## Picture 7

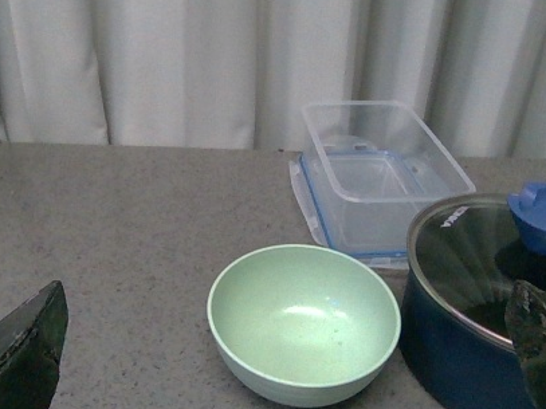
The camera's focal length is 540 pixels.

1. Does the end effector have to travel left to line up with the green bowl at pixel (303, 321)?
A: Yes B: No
B: No
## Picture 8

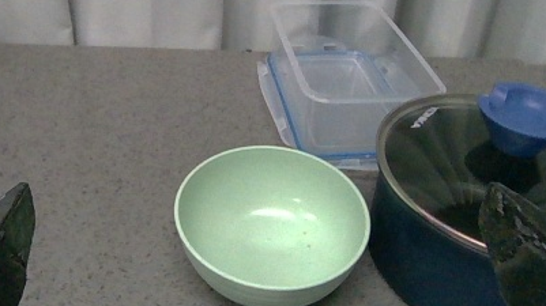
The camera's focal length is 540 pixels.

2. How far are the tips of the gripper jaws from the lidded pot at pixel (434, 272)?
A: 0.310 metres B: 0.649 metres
A: 0.310 metres
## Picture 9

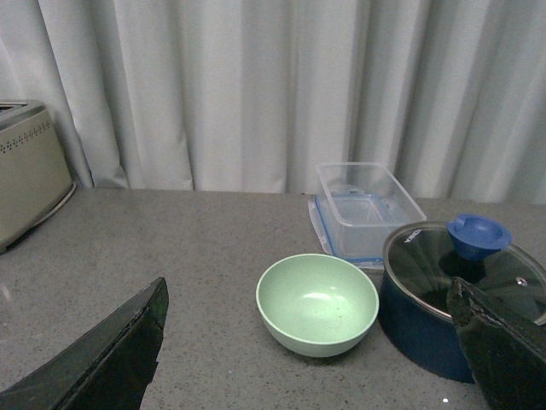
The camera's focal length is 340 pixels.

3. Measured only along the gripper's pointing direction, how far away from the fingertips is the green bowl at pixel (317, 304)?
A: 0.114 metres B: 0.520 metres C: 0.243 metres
C: 0.243 metres
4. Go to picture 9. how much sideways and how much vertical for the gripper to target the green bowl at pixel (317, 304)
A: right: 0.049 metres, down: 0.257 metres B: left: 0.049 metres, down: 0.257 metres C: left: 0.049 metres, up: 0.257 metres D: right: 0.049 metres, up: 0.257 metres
A: right: 0.049 metres, down: 0.257 metres
